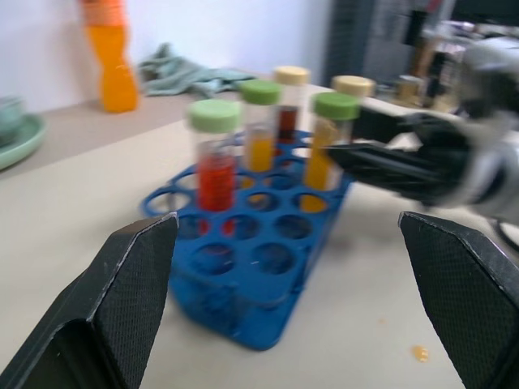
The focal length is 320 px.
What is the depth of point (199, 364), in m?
0.18
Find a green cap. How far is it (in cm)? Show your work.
Pixel: (215, 117)
Opposite edges: (188, 116), (239, 116)
Size in pixels = 239 - 188 = 51 px
Physical size ≈ 3.2 cm
Depth = focal length * physical size / size in pixels = 320 * 3.2 / 51 = 20.1 cm
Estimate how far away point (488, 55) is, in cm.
21.0
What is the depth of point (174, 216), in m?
0.10
